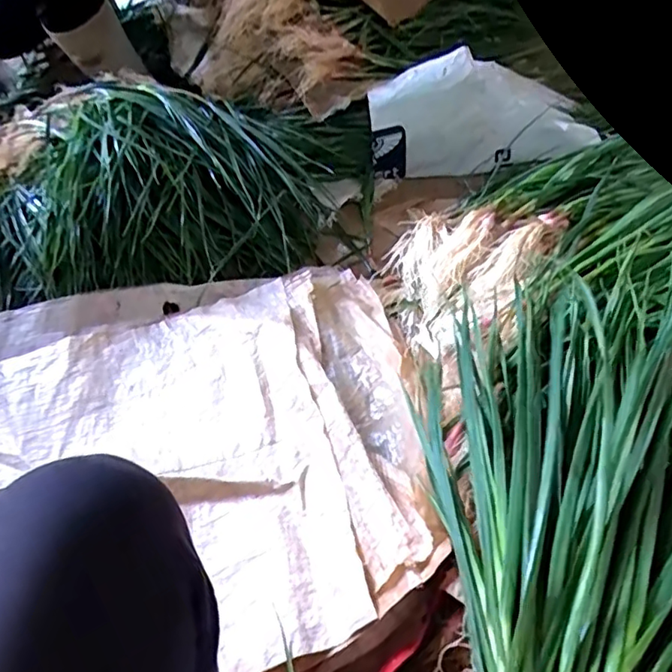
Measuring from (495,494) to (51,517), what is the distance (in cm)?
30.2

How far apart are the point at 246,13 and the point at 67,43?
0.386 m

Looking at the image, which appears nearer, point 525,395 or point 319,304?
point 525,395

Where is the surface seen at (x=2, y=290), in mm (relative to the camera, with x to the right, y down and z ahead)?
(-558, -75, 954)

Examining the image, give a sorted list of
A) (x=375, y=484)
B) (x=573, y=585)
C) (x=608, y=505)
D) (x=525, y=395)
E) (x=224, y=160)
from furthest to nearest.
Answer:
(x=224, y=160), (x=375, y=484), (x=525, y=395), (x=608, y=505), (x=573, y=585)

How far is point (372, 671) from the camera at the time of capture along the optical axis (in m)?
0.544

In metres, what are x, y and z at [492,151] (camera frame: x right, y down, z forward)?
(0.336, -0.395, 1.219)

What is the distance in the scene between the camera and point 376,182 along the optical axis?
1221 millimetres

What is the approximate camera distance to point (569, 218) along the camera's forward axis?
73.1cm

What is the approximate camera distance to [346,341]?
82.1cm

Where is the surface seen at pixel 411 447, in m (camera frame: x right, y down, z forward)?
(0.084, 0.124, 0.634)

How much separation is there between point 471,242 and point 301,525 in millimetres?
420

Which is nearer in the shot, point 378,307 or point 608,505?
point 608,505

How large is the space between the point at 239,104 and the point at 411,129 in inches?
15.29

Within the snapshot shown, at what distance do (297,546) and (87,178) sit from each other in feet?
2.133

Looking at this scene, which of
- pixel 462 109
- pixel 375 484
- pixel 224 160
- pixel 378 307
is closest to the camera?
pixel 375 484

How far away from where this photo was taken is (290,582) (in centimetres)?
58.0

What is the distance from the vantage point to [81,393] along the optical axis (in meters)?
0.818

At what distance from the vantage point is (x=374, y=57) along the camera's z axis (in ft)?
4.044

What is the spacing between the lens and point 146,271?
3.169 ft

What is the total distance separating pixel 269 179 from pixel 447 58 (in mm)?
443

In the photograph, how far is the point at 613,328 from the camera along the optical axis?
533 millimetres
